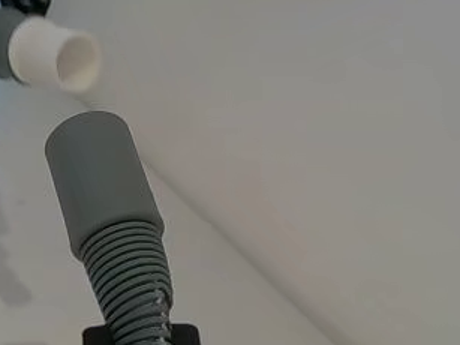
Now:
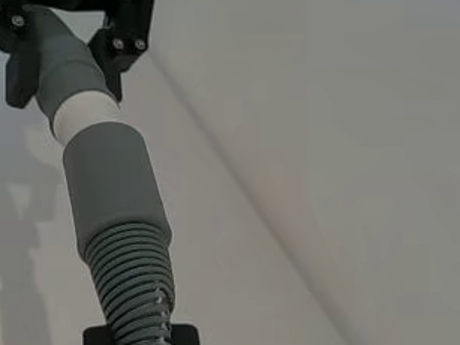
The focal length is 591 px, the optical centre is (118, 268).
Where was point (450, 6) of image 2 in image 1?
[358, 19]
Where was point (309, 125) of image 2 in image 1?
[253, 157]
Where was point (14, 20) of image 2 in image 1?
moved
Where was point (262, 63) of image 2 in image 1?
[195, 108]
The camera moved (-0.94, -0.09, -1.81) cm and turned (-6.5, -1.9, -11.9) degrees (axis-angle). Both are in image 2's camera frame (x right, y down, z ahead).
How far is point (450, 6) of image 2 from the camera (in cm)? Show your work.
In image 1: (358, 19)
Lens distortion: too large to triangulate
Depth by eye ~ 45.8 cm
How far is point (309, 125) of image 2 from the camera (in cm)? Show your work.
In image 1: (253, 157)
Lens distortion: small
Without the rotation = (253, 157) rotated by (6.5, 1.9, 11.9) degrees = (305, 119)
Disparity in y = 119 - 125 = -6 px, too small to triangulate
Depth by eye ~ 56.7 cm
